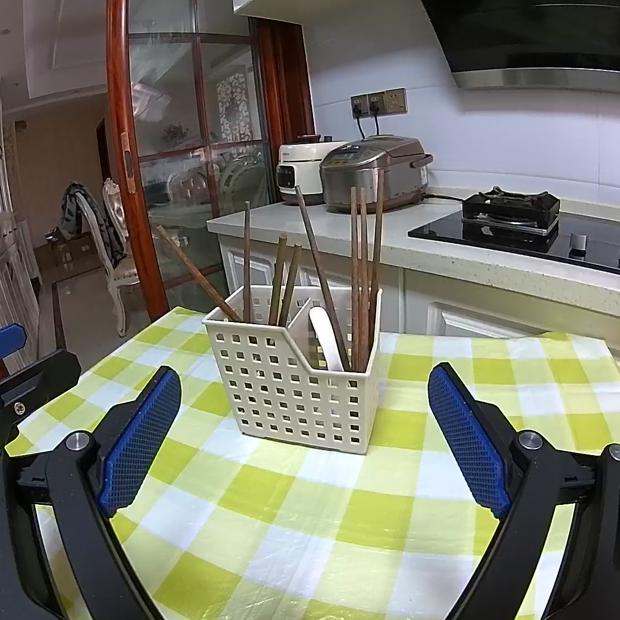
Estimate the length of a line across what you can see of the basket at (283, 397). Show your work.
Physical span ~ 14.5 cm
Edges: (288, 442), (292, 302)
Span in the image = sqrt((292 - 288)**2 + (442 - 302)**2) = 140 px
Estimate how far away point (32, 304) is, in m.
2.487
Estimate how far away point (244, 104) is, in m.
1.371
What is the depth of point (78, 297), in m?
3.135
